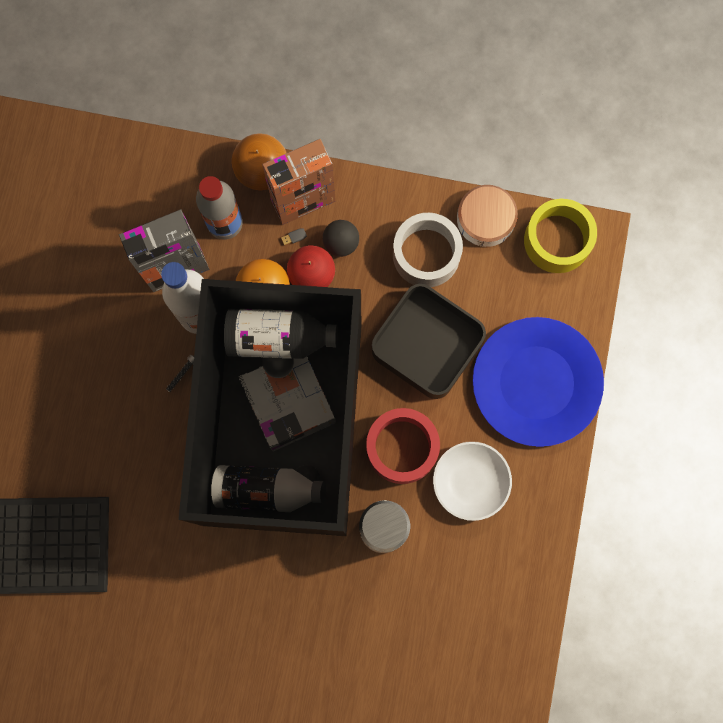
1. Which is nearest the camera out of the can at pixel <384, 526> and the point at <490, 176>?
The can at pixel <384, 526>
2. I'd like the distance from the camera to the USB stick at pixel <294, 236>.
Approximately 1.69 metres
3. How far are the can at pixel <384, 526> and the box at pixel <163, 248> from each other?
Approximately 0.46 metres
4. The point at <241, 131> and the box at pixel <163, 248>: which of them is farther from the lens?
The point at <241, 131>
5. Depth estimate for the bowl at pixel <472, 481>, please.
Approximately 1.63 metres
